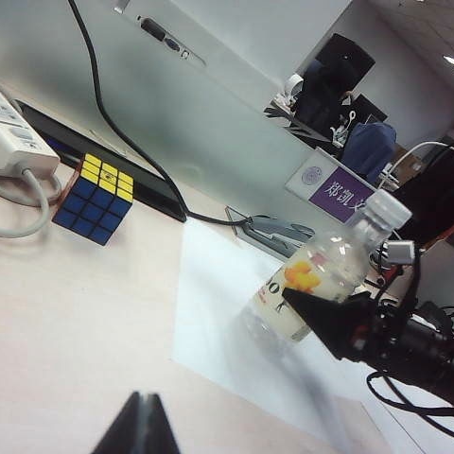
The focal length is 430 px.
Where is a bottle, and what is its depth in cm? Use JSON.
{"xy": [328, 265], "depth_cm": 44.0}
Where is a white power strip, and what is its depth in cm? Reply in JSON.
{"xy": [7, 142], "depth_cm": 39.4}
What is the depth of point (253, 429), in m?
0.362
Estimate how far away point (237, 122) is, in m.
0.694
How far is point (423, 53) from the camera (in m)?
5.748
